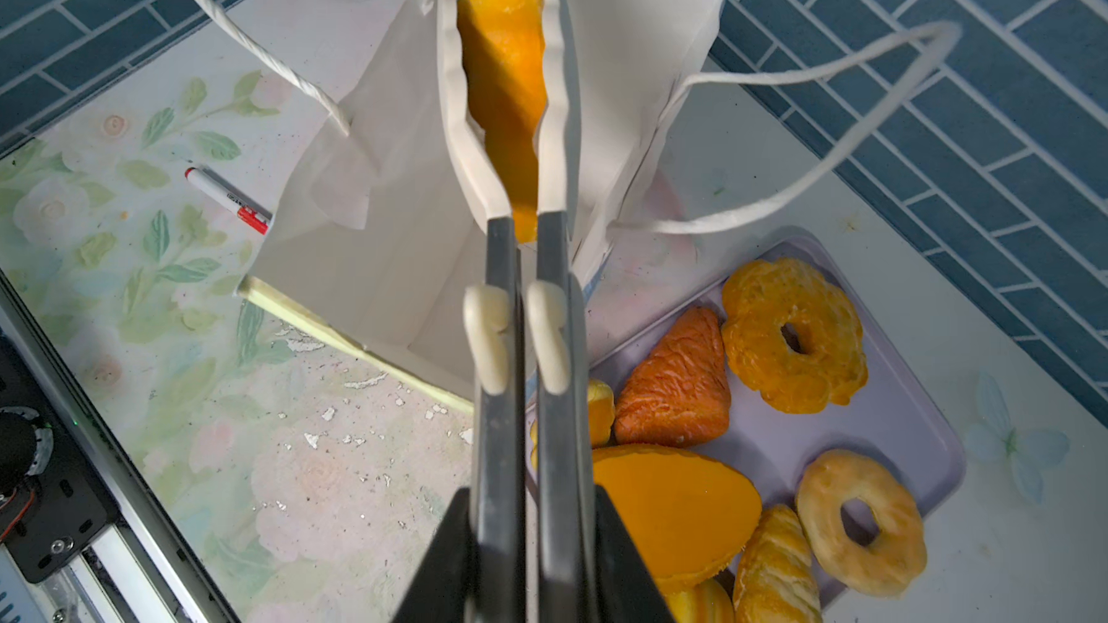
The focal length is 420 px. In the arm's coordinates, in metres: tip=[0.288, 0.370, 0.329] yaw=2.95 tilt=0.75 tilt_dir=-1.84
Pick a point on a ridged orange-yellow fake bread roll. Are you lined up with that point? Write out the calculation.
Ridged orange-yellow fake bread roll: pixel (503, 41)
Going straight down, the gripper lands at: (519, 509)
Offset right in the picture ≈ -0.004 m
Offset up in the picture ≈ 0.126 m
Picture right, in the arm's axes = (cos(yaw), sin(yaw)) = (cos(2.95), sin(2.95)) = (-0.982, 0.190)
Picture up, in the arm's axes = (-sin(yaw), cos(yaw)) = (-0.190, -0.982)
Move = offset right * picture right + offset up * picture up = -0.004 * (-0.982, 0.190) + 0.126 * (-0.190, -0.982) = (-0.020, -0.124) m
New position = tip + move = (0.288, 0.370) + (-0.020, -0.124) = (0.268, 0.246) m
Distance to move = sqrt((-0.020)^2 + (-0.124)^2) = 0.126 m
Lined up (within 0.02 m)? 0.126 >= 0.02, so no
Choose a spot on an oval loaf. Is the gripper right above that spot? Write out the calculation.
Oval loaf: pixel (673, 511)
Going straight down, the gripper lands at: (519, 509)
Offset right in the picture ≈ 0.139 m
Offset up in the picture ≈ -0.059 m
Picture right, in the arm's axes = (cos(yaw), sin(yaw)) = (cos(2.95), sin(2.95)) = (-0.982, 0.190)
Picture up, in the arm's axes = (-sin(yaw), cos(yaw)) = (-0.190, -0.982)
Move = offset right * picture right + offset up * picture up = 0.139 * (-0.982, 0.190) + (-0.059) * (-0.190, -0.982) = (-0.125, 0.084) m
New position = tip + move = (0.288, 0.370) + (-0.125, 0.084) = (0.163, 0.454) m
Distance to move = sqrt((-0.125)^2 + 0.084^2) = 0.151 m
Lined up (within 0.02 m)? 0.151 >= 0.02, so no
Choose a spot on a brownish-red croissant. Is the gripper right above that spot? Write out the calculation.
Brownish-red croissant: pixel (674, 382)
Going straight down, the gripper lands at: (519, 509)
Offset right in the picture ≈ 0.155 m
Offset up in the picture ≈ 0.035 m
Picture right, in the arm's axes = (cos(yaw), sin(yaw)) = (cos(2.95), sin(2.95)) = (-0.982, 0.190)
Picture up, in the arm's axes = (-sin(yaw), cos(yaw)) = (-0.190, -0.982)
Move = offset right * picture right + offset up * picture up = 0.155 * (-0.982, 0.190) + 0.035 * (-0.190, -0.982) = (-0.159, -0.005) m
New position = tip + move = (0.288, 0.370) + (-0.159, -0.005) = (0.129, 0.365) m
Distance to move = sqrt((-0.159)^2 + (-0.005)^2) = 0.159 m
Lined up (within 0.02 m)? 0.159 >= 0.02, so no
